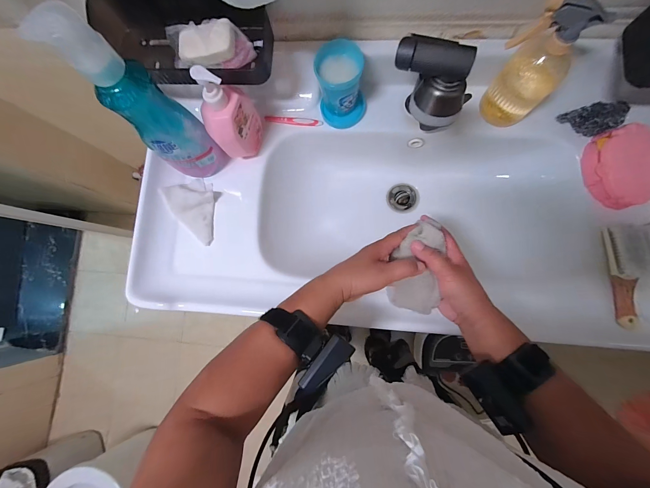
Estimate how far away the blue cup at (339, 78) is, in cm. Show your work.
Edges: (337, 38), (341, 129)
Real size ≈ 15.9 cm
Size in pixels = √((341 - 337)² + (129 - 38)²) = 91 px
Focal length ≈ 280 px
Distance = focal length × real size / size in pixels = 280 × 15.9 / 91 = 48.9 cm
